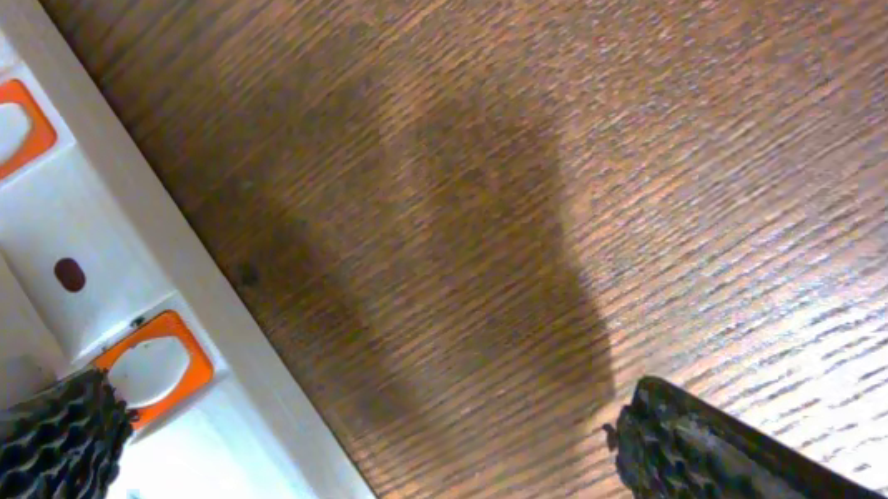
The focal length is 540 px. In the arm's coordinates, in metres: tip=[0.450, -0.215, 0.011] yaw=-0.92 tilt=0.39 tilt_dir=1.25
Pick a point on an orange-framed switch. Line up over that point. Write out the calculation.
Orange-framed switch: pixel (152, 370)
Where the gripper would land: (397, 350)
Error right in the image ≈ -0.043 m
Error up in the image ≈ 0.001 m
Image right, in the arm's axes = (cos(yaw), sin(yaw)) = (cos(-0.92), sin(-0.92)) = (0.606, -0.796)
Image up, in the arm's axes = (-sin(yaw), cos(yaw)) = (0.796, 0.606)
Move = error right · image right + error up · image up = -0.043 · (0.606, -0.796) + 0.001 · (0.796, 0.606) = (-0.025, 0.035) m
New position = tip + move = (0.450, -0.215) + (-0.025, 0.035) = (0.425, -0.180) m
Length of the move = √((-0.025)² + 0.035²) = 0.043 m
Lined up to begin with (within 0.02 m)? 0.043 ≥ 0.02, so no
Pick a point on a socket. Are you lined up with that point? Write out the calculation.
Socket: pixel (30, 251)
Where the gripper would land: (397, 350)
Error right in the image ≈ -0.067 m
Error up in the image ≈ 0.023 m
Image right, in the arm's axes = (cos(yaw), sin(yaw)) = (cos(-0.92), sin(-0.92)) = (0.606, -0.796)
Image up, in the arm's axes = (-sin(yaw), cos(yaw)) = (0.796, 0.606)
Move = error right · image right + error up · image up = -0.067 · (0.606, -0.796) + 0.023 · (0.796, 0.606) = (-0.022, 0.067) m
New position = tip + move = (0.450, -0.215) + (-0.022, 0.067) = (0.428, -0.148) m
Length of the move = √((-0.022)² + 0.067²) = 0.071 m
Lined up (within 0.02 m)? 0.071 ≥ 0.02, so no
